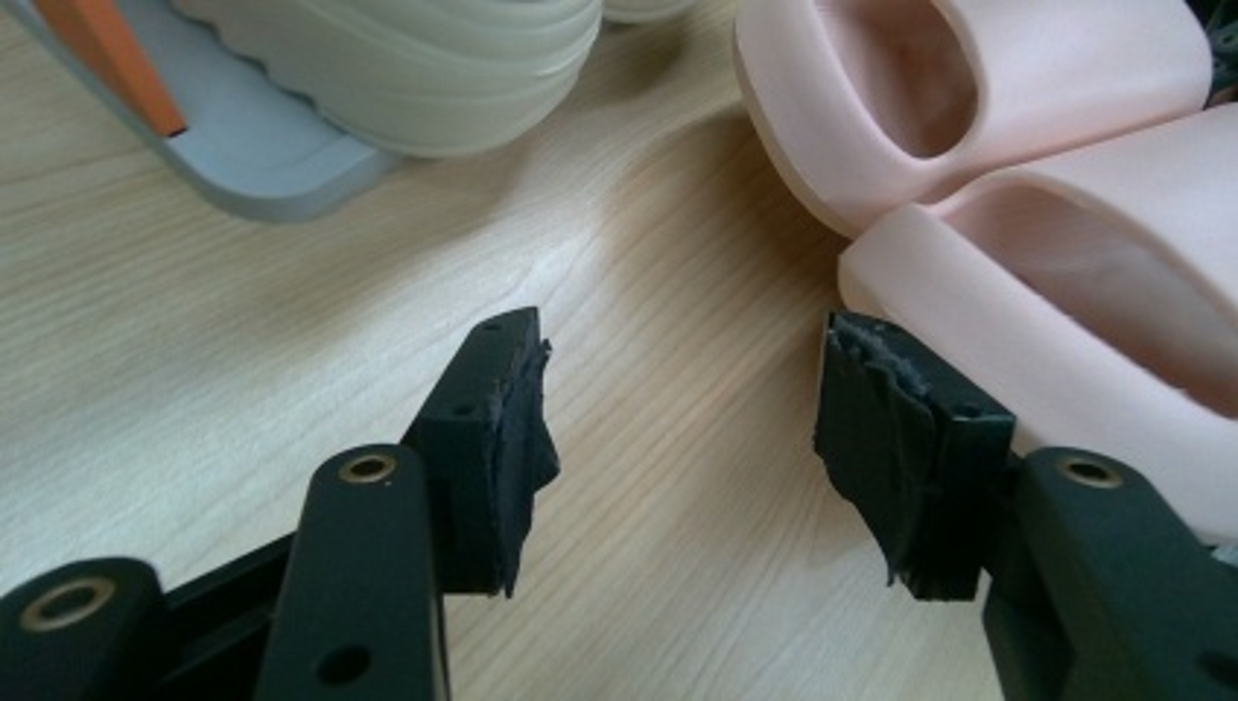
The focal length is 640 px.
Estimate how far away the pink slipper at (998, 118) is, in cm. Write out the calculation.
Physical size ≈ 13.4 cm
Edge pixels: (754, 118), (1175, 118)
Size in the image = 1175 − 754 = 421 px
Depth = focal length × physical size ÷ size in the image = 640 × 13.4 ÷ 421 = 20.4 cm
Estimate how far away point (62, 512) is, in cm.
13.4
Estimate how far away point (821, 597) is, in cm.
19.9
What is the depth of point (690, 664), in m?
0.17
